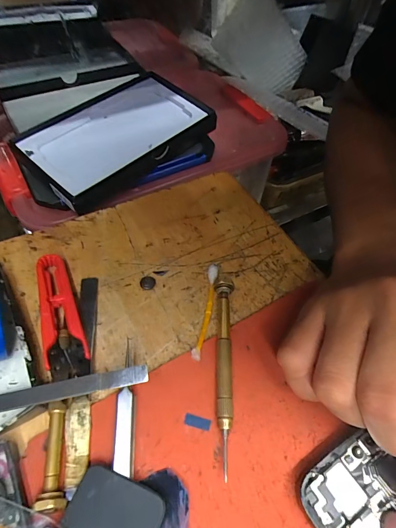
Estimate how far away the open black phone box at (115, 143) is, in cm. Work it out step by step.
Edge pixels: (45, 181), (192, 97)
Actual size across the view ≈ 16.1 cm
Apparent size = √((192 - 45)² + (181 - 97)²) = 169 px
Focal length ≈ 320 px
Depth = focal length × actual size / apparent size = 320 × 16.1 / 169 = 30.5 cm
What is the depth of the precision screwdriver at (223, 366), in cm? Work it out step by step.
Edge pixels: (225, 277), (224, 482)
Actual size across the view ≈ 12.1 cm
Apparent size = √((225 - 224)² + (482 - 277)²) = 205 px
Depth = focal length × actual size / apparent size = 320 × 12.1 / 205 = 18.9 cm
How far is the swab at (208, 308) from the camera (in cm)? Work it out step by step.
Edge pixels: (215, 264), (195, 360)
Actual size across the view ≈ 6.4 cm
Apparent size = √((215 - 195)² + (360 - 264)²) = 98 px
Depth = focal length × actual size / apparent size = 320 × 6.4 / 98 = 20.9 cm
